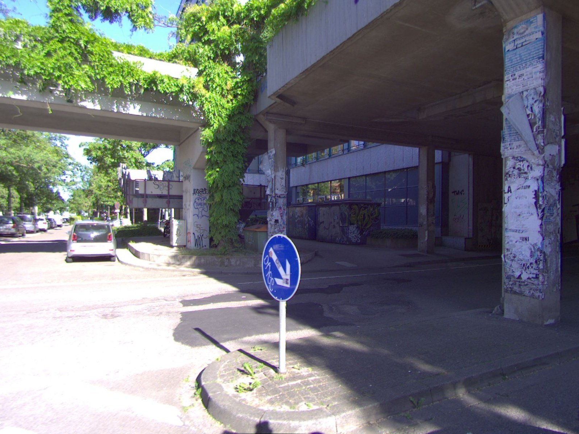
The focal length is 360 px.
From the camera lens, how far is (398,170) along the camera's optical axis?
2113 cm

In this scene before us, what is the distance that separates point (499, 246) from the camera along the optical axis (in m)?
5.67

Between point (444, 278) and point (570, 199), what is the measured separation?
18052 millimetres

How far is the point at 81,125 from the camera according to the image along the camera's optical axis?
538 inches

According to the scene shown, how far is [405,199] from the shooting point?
68.1 feet

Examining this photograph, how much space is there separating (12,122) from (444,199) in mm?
19324

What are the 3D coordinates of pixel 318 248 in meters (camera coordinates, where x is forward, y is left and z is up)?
(15.16, -1.23, -1.29)

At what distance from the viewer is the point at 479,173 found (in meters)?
18.2

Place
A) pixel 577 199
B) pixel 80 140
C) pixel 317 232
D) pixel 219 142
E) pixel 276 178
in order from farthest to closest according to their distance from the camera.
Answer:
pixel 80 140
pixel 577 199
pixel 317 232
pixel 276 178
pixel 219 142

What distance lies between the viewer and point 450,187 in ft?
61.5

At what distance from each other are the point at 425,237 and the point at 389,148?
7.29 m

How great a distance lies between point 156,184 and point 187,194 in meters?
3.56

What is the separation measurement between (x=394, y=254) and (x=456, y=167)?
6.71 m

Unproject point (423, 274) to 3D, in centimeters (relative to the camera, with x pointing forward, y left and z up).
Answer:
(1035, -380, -158)

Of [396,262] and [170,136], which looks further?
[170,136]

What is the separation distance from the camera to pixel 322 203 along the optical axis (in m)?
19.7

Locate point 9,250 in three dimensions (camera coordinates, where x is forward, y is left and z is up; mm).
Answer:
(15066, 12309, -1432)

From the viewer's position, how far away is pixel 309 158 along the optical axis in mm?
29738

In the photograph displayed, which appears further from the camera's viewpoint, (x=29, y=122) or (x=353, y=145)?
(x=353, y=145)

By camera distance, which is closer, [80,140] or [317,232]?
[317,232]

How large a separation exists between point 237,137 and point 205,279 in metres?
5.06

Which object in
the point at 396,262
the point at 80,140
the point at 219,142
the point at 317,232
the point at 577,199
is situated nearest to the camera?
the point at 219,142

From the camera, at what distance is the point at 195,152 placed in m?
12.8
